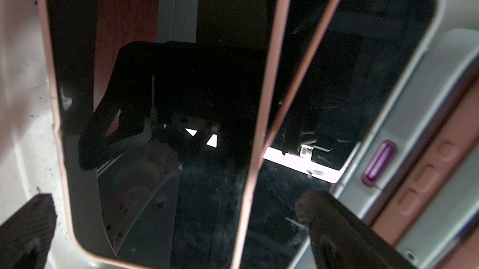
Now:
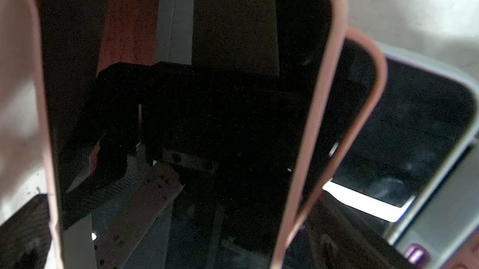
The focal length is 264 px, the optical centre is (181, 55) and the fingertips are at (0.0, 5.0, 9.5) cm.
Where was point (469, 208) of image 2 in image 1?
[429, 95]
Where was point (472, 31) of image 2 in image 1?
out of view
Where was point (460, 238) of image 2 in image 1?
[422, 124]
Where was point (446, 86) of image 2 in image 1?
out of view
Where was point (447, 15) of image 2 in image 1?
out of view
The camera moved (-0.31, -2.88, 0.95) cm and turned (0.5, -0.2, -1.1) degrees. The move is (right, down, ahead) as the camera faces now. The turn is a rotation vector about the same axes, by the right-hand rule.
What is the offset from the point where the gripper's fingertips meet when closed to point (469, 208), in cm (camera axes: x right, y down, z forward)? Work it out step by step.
In image 1: (429, 95)
Lens distortion: small
With the camera's turn undone = (429, 95) rotated by (-0.5, 0.2, 1.1) degrees = (430, 102)
Disparity in y = 102 − 208 = -106 px
Pixels from centre = 102 − 55 = 47 px
Depth = (focal length × move down − pixels from centre × move ahead) / disparity = (264 × (-2.88) − 47 × 0.95) / (-106) = (-760.32 − 44.65) / (-106) = -804.97 / (-106) = 7.6 cm
Right of the camera ≈ 8.3 cm
Down from the camera ≈ 4.1 cm
Offset = (right, down, depth) − fingertips = (8.3, 4.1, 7.6) − (0.0, 5.0, 9.5) = (8.3, -0.9, -1.9) cm
Is that point where the fingertips would close? no
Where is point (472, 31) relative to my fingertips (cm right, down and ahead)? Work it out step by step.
In image 1: out of view, so can't triangulate
Estimated depth ≈ 9.6 cm
Right of the camera = (x − centre x) × depth / focal length = (472 − 181) × 9.6 / 264 = 10.6 cm
Down from the camera = (y − centre y) × depth / focal length = (31 − 55) × 9.6 / 264 = -0.9 cm
Offset = (right, down, depth) − fingertips = (10.6, -0.9, 9.6) − (0.0, 5.0, 9.5) = (10.6, -5.9, 0.1) cm
Is that point where the fingertips would close? no
